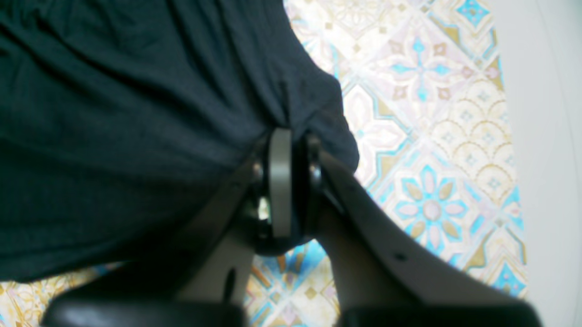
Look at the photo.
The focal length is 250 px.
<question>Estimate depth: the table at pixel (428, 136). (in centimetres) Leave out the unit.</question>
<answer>22.3</answer>
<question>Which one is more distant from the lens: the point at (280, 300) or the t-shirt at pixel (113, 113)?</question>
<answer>point at (280, 300)</answer>
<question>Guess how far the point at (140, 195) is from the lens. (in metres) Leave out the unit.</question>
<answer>0.151</answer>
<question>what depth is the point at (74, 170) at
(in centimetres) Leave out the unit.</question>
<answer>14.8</answer>
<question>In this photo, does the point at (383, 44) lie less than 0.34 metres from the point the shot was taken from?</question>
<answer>Yes</answer>
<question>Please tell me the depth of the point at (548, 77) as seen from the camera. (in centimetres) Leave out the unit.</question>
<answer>24.7</answer>
